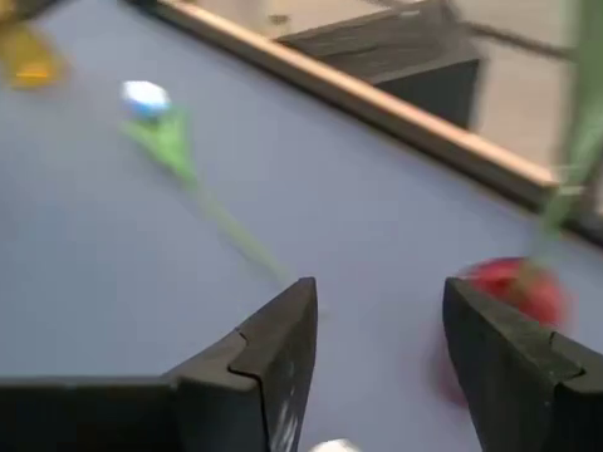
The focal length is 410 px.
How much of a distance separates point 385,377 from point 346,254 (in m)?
0.097

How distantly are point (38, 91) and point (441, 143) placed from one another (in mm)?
500

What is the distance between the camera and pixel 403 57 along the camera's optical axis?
0.833m

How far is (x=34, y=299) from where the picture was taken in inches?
14.35

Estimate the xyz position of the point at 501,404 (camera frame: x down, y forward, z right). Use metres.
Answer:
(0.033, 0.070, 0.037)

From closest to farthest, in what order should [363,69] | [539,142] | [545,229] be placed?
[545,229] → [363,69] → [539,142]

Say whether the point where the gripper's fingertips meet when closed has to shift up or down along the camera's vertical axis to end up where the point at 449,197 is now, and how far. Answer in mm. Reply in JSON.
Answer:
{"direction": "up", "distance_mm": 42}

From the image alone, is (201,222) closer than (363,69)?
Yes

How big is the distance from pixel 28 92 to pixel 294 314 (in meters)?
0.600

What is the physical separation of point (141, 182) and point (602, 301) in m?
0.403

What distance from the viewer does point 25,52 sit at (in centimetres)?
51.2

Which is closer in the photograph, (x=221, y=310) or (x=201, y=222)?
(x=221, y=310)

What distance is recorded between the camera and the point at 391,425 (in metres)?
0.247

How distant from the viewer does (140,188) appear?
409 mm

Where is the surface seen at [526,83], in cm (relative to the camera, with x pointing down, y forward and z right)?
(-54.5, 146.3, 86.1)

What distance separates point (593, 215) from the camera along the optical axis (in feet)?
0.857

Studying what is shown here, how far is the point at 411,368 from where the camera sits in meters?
0.262

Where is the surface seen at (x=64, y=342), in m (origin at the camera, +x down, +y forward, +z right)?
(0.091, 0.335, -0.184)

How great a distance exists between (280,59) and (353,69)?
0.446m

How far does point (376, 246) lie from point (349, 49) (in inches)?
27.45

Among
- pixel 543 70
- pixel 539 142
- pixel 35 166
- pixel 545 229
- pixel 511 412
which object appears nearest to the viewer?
pixel 511 412

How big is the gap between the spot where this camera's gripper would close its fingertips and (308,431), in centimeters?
18.8

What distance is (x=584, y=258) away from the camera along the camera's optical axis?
10.64 inches

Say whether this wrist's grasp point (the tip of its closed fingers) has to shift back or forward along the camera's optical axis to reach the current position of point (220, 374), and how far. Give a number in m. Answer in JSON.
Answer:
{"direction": "back", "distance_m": 0.047}

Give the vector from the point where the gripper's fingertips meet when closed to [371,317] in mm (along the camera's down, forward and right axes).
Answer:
(46, 180, 28)

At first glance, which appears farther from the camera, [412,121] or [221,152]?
[221,152]

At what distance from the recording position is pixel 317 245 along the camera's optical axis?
1.078ft
